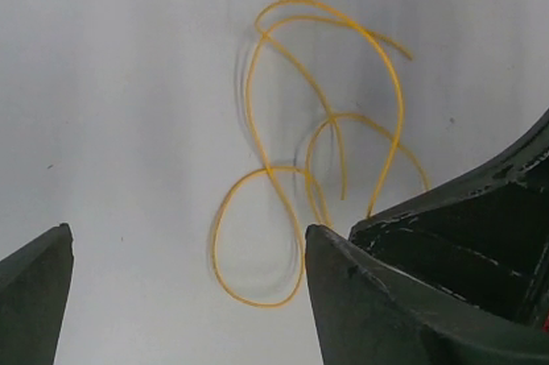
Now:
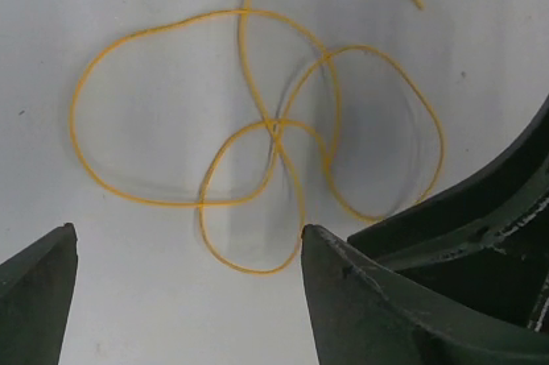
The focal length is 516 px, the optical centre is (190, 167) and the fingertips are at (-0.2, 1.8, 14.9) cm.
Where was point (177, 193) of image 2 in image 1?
[189, 233]
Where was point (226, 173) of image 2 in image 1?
[234, 215]
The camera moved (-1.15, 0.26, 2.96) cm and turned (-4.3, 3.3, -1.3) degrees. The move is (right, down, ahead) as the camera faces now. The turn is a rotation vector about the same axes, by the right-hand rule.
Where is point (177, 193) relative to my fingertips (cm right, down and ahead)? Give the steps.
In image 1: (189, 233)
Lens distortion: small
Without the rotation = (189, 233) rotated by (4.3, -3.3, 1.3) degrees = (158, 194)
Parallax in x = 158 − 177 = -19 px
Pixels from centre = 158 − 190 = -32 px
Depth = (focal length × move right − pixels from centre × move ahead) / parallax = (516 × (-1.15) − (-32) × 2.96) / (-19) = (-593.4 − (-94.72)) / (-19) = -498.68 / (-19) = 26.2 cm
Right of the camera = (x − centre x) × depth / focal length = (177 − 190) × 26.2 / 516 = -0.7 cm
Down from the camera = (y − centre y) × depth / focal length = (193 − 167) × 26.2 / 516 = 1.3 cm
Offset = (right, down, depth) − fingertips = (-0.7, 1.3, 26.2) − (-0.2, 1.8, 14.9) = (-0.5, -0.5, 11.3) cm
Is that point where the fingertips would close? no
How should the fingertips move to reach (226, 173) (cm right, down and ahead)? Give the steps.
In image 1: (234, 215)
Lens distortion: small
Without the rotation = (234, 215) rotated by (4.3, -3.3, 1.3) degrees = (203, 177)
Parallax in x = 203 − 226 = -23 px
Pixels from centre = 203 − 190 = 13 px
Depth = (focal length × move right − pixels from centre × move ahead) / parallax = (516 × (-1.15) − 13 × 2.96) / (-23) = (-593.4 − 38.48) / (-23) = -631.88 / (-23) = 27.5 cm
Right of the camera = (x − centre x) × depth / focal length = (226 − 190) × 27.5 / 516 = 1.9 cm
Down from the camera = (y − centre y) × depth / focal length = (173 − 167) × 27.5 / 516 = 0.3 cm
Offset = (right, down, depth) − fingertips = (1.9, 0.3, 27.5) − (-0.2, 1.8, 14.9) = (2.1, -1.5, 12.6) cm
Is that point where the fingertips would close? no
